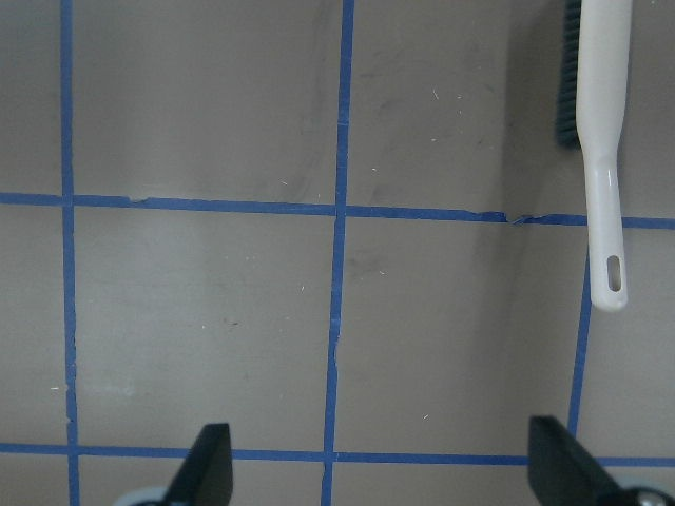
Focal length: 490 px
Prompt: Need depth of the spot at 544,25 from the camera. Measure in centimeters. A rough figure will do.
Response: 43 cm or so.

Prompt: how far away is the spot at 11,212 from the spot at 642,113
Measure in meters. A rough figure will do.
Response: About 0.58 m.

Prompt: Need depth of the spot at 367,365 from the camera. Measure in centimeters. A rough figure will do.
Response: It's about 47 cm away.

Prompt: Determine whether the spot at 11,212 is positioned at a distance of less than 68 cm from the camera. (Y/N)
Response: Y.

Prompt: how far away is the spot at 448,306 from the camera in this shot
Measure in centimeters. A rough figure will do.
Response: Around 46 cm.

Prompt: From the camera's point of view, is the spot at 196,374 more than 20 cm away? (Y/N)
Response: Y.

